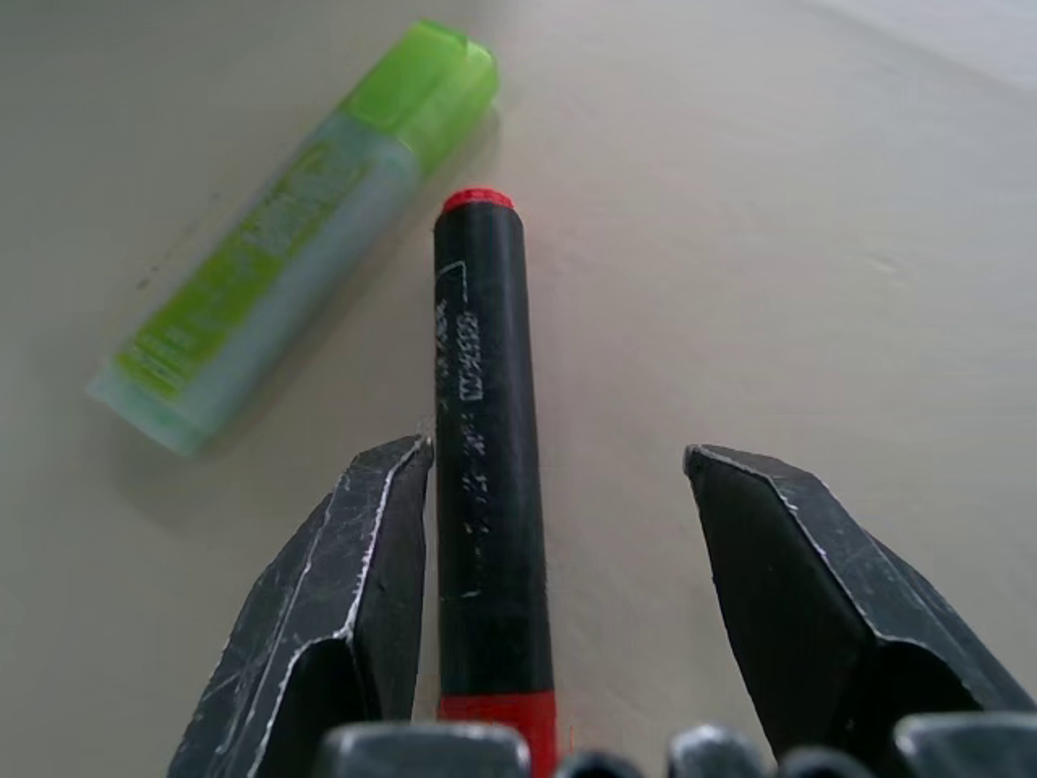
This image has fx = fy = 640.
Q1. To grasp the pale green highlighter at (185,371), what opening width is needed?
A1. 2.4 centimetres.

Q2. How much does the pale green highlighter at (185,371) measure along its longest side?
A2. 10.9 centimetres.

